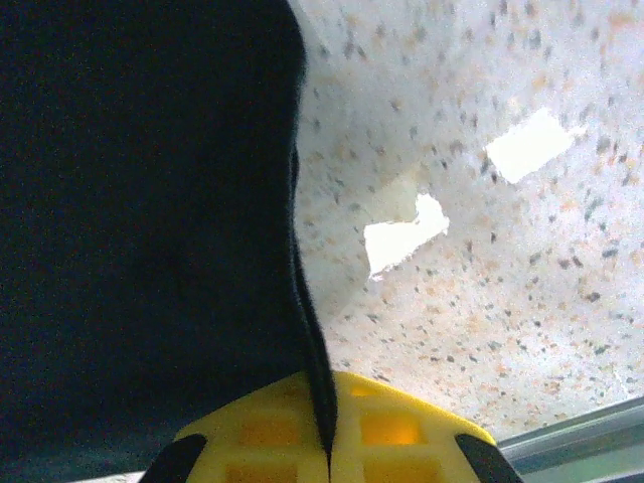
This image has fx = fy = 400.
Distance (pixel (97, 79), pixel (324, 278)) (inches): 3.3
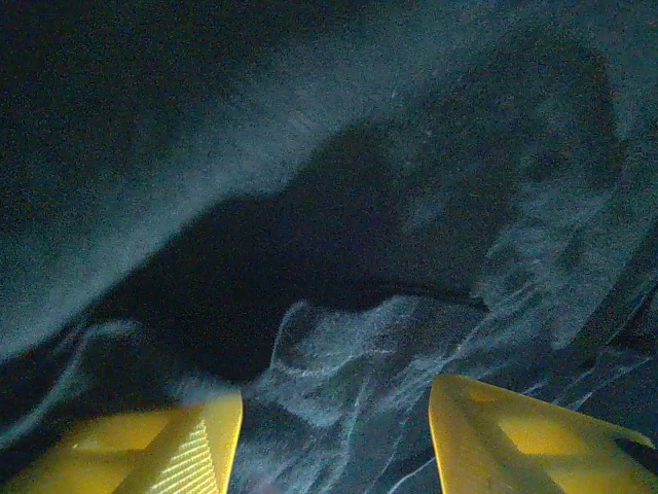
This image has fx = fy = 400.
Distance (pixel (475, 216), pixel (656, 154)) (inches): 4.6
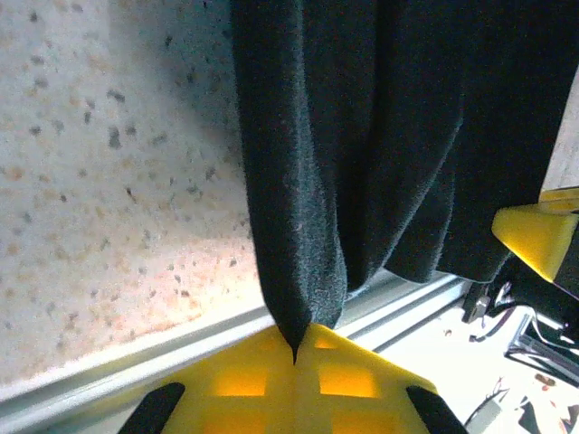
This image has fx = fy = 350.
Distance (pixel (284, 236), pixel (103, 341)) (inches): 2.8
